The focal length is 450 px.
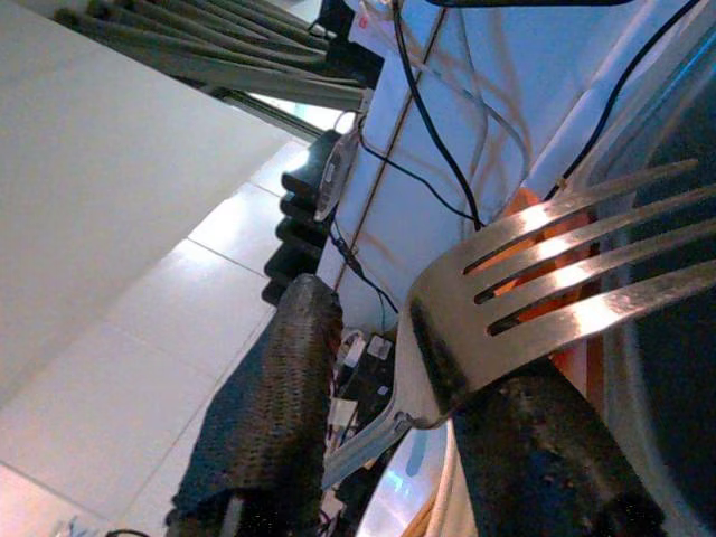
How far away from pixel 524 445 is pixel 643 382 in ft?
0.707

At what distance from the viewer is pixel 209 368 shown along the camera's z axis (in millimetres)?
917

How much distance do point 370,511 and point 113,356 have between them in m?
0.742

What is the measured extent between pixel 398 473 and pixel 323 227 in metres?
0.468

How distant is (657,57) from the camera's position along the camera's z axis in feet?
1.244

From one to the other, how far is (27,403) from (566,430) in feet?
3.314

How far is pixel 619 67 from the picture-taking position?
402mm

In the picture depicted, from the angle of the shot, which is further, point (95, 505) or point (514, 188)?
point (95, 505)

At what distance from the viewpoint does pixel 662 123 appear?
33.7 cm

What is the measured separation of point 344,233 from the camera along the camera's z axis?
0.647m

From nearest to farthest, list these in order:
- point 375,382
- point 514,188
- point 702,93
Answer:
1. point 702,93
2. point 514,188
3. point 375,382

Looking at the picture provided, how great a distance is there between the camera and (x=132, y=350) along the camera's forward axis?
0.905 metres

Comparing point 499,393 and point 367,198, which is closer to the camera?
point 499,393

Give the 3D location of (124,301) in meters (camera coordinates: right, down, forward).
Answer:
(-0.502, 0.087, 0.962)

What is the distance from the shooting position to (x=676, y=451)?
0.197 m

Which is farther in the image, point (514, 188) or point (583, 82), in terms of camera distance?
point (514, 188)

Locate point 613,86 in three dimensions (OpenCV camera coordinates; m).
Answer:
(0.240, -0.163, 0.411)

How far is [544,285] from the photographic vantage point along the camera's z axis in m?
0.077

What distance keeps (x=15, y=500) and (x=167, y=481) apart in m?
0.230

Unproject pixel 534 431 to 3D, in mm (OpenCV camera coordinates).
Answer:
(25, 24, 61)

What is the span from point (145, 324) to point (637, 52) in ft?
3.097

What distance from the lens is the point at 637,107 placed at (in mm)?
383

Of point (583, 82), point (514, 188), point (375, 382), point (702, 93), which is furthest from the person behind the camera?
point (375, 382)
